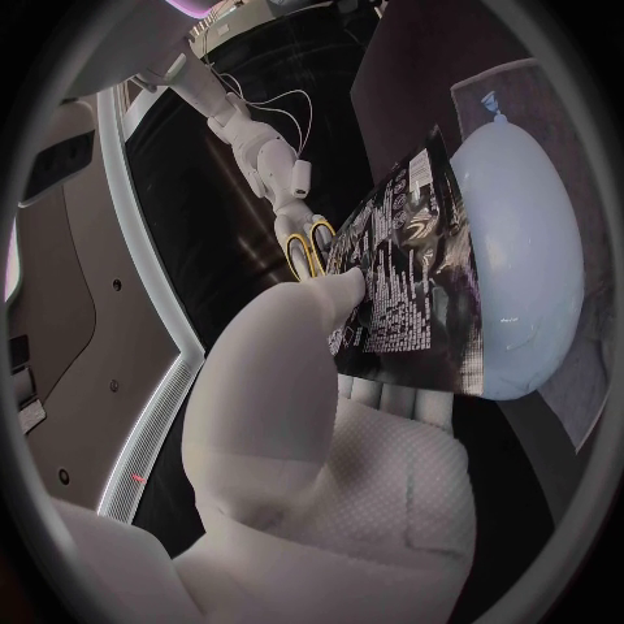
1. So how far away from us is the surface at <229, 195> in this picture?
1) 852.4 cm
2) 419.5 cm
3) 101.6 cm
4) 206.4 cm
3
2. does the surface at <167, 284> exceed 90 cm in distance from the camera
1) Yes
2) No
1
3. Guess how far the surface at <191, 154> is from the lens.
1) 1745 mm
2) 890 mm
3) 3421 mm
2
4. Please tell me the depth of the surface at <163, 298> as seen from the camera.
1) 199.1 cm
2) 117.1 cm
2
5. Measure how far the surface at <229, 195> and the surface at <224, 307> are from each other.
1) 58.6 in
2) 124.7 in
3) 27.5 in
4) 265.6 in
3
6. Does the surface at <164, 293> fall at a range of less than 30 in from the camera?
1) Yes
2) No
2
